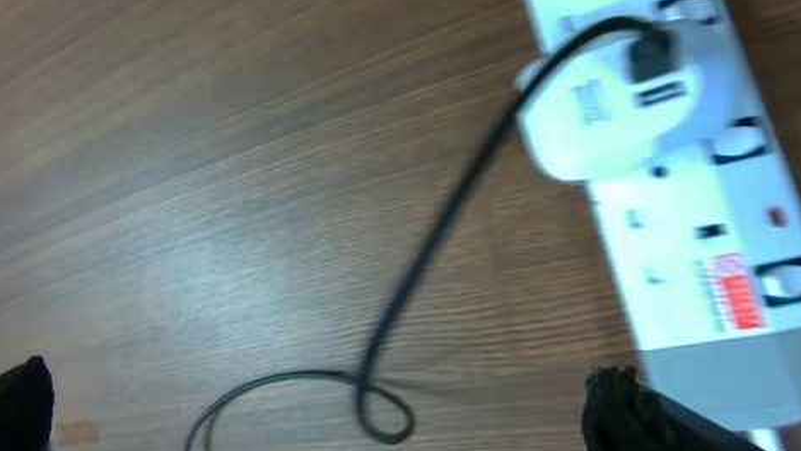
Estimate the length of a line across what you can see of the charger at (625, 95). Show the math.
Physical size ≈ 4.6 cm
Opposite edges: (603, 40), (652, 158)
Apparent size = √((652 − 603)² + (158 − 40)²) = 128 px
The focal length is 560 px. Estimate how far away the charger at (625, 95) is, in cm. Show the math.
Depth = focal length × physical size ÷ apparent size = 560 × 4.6 ÷ 128 = 20.1 cm
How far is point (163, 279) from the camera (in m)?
0.367
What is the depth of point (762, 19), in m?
0.228
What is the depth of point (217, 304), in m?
0.344
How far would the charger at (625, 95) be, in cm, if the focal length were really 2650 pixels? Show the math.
Depth = focal length × physical size ÷ apparent size = 2650 × 4.6 ÷ 128 = 95.2 cm
